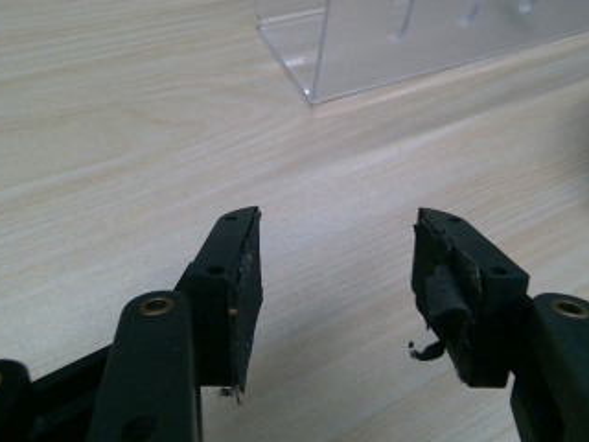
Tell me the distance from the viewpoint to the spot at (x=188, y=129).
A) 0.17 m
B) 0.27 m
A

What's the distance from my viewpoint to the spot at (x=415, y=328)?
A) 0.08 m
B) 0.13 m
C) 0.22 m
B

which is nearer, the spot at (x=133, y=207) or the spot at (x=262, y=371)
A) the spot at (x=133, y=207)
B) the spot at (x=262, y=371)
B

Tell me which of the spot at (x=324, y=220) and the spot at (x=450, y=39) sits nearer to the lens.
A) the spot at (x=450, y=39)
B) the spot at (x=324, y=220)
B

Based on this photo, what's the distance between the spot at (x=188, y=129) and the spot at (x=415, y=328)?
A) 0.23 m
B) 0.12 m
B

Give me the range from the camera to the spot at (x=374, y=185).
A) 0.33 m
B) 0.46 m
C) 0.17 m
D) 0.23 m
C

